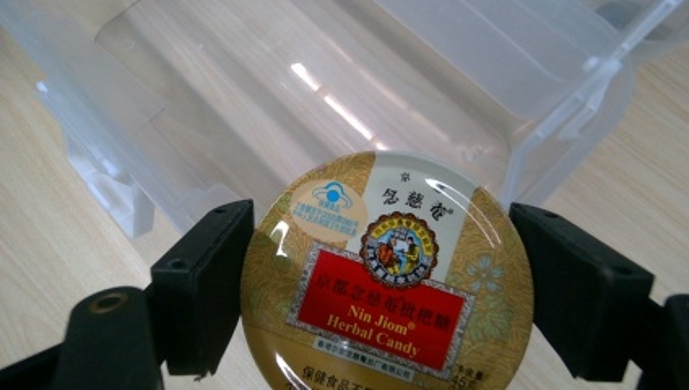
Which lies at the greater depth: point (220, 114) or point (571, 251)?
point (220, 114)
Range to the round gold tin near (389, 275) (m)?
around 0.071 m
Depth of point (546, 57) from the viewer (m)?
around 0.263 m
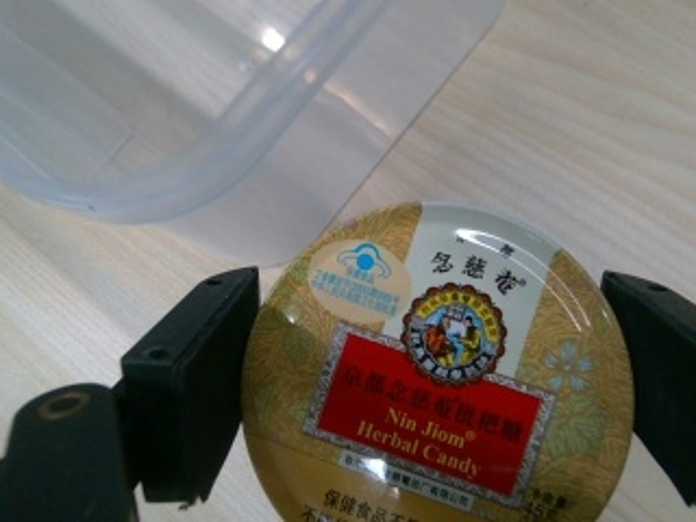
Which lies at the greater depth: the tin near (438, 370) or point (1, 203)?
point (1, 203)
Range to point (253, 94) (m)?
around 0.207 m
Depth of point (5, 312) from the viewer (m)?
around 0.202 m
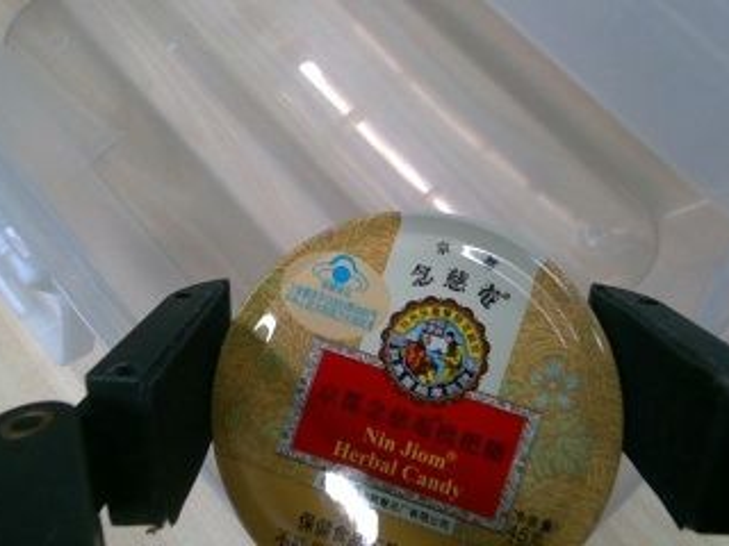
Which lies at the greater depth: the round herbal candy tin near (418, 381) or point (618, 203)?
point (618, 203)
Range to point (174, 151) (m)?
around 0.235 m
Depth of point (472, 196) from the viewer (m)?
around 0.227 m
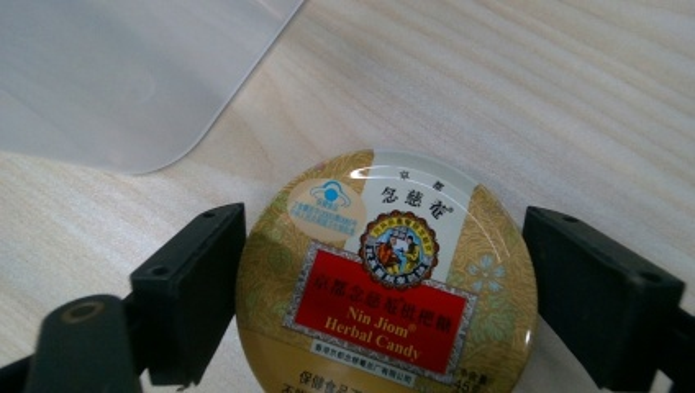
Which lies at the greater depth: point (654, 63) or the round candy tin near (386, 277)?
point (654, 63)
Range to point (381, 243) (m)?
around 0.084 m
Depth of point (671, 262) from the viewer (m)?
around 0.102 m
